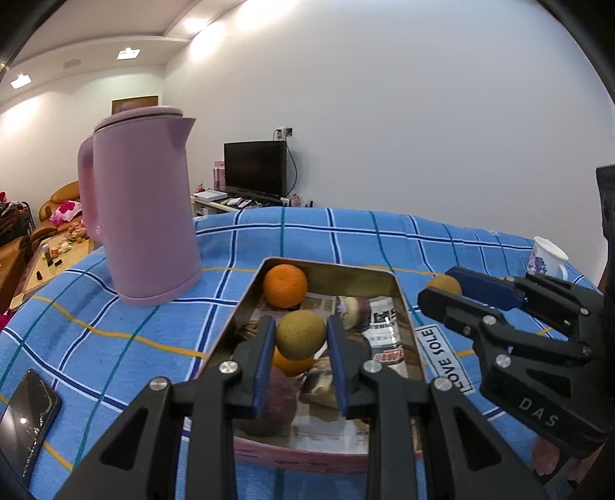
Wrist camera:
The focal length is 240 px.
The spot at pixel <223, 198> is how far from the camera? The distance between the lens and the spot at pixel <223, 198> is 2055 mm.
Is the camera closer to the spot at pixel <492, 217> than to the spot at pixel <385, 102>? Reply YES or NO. YES
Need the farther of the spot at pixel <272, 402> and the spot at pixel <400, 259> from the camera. Between the spot at pixel <272, 402> and the spot at pixel <400, 259>, the more distant from the lens is the spot at pixel <400, 259>.
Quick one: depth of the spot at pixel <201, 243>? From the lens, the spot at pixel <201, 243> is about 365 mm away.
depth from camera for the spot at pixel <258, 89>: The image puts the spot at pixel <258, 89> at a depth of 1660 mm.
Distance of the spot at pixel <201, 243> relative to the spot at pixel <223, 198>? Taking depth into account, the spot at pixel <223, 198> and the spot at pixel <201, 243> are 1872 mm apart.
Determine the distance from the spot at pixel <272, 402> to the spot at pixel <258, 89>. Measured in 3D, the distance from the spot at pixel <272, 402> to the spot at pixel <258, 89> is 2274 mm.
